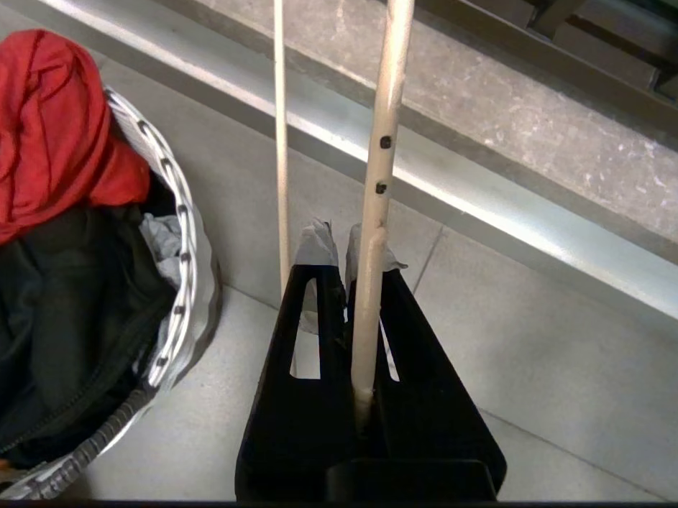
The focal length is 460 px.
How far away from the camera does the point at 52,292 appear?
338mm

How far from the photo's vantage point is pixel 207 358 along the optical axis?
0.670 m

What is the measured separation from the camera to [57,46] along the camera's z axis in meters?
0.325

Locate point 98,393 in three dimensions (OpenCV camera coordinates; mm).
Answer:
(-173, 100, 320)

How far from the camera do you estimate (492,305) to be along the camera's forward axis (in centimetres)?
74.1

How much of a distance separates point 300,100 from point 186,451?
512 mm

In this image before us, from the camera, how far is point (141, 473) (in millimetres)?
630

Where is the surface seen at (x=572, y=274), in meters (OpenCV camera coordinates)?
(0.344, 0.030, 0.717)

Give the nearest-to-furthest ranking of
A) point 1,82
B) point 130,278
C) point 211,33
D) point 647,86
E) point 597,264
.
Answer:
point 1,82 → point 130,278 → point 647,86 → point 211,33 → point 597,264

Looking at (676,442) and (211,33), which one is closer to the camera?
(211,33)

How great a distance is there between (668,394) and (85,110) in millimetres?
888

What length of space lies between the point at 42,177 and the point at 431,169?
45.8cm

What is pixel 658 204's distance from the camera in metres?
0.495

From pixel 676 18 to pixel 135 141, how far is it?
1.693 feet

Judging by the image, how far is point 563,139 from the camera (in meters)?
0.490

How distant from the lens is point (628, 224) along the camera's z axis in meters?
0.498

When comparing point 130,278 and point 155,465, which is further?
point 155,465
